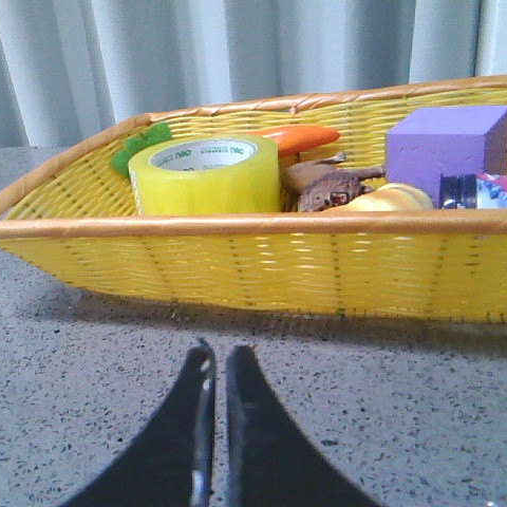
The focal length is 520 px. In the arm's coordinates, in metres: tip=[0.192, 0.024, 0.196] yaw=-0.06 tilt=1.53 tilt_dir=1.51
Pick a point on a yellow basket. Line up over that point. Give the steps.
Yellow basket: pixel (457, 264)
Spot straight below the gripper: below the image
Offset right in the image ≈ 0.095 m
Offset up in the image ≈ 0.093 m
Image right, in the arm's axes = (cos(yaw), sin(yaw)) = (cos(-0.06), sin(-0.06)) = (0.998, -0.060)
Image up, in the arm's axes = (-sin(yaw), cos(yaw)) = (0.060, 0.998)
Move = offset right * image right + offset up * image up = 0.095 * (0.998, -0.060) + 0.093 * (0.060, 0.998) = (0.100, 0.087) m
Goal = tip + move = (0.192, 0.024) + (0.100, 0.087) = (0.292, 0.111) m
Distance to move = sqrt(0.100^2 + 0.087^2) = 0.133 m
Lined up already (within 0.02 m)? 0.133 >= 0.02, so no
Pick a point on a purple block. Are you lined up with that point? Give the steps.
Purple block: pixel (438, 142)
Spot straight below the gripper: below the image
Offset right in the image ≈ 0.141 m
Offset up in the image ≈ 0.224 m
Image right, in the arm's axes = (cos(yaw), sin(yaw)) = (cos(-0.06), sin(-0.06)) = (0.998, -0.060)
Image up, in the arm's axes = (-sin(yaw), cos(yaw)) = (0.060, 0.998)
Move = offset right * image right + offset up * image up = 0.141 * (0.998, -0.060) + 0.224 * (0.060, 0.998) = (0.154, 0.215) m
Goal = tip + move = (0.192, 0.024) + (0.154, 0.215) = (0.346, 0.239) m
Distance to move = sqrt(0.154^2 + 0.215^2) = 0.264 m
Lined up (within 0.02 m)? 0.264 >= 0.02, so no
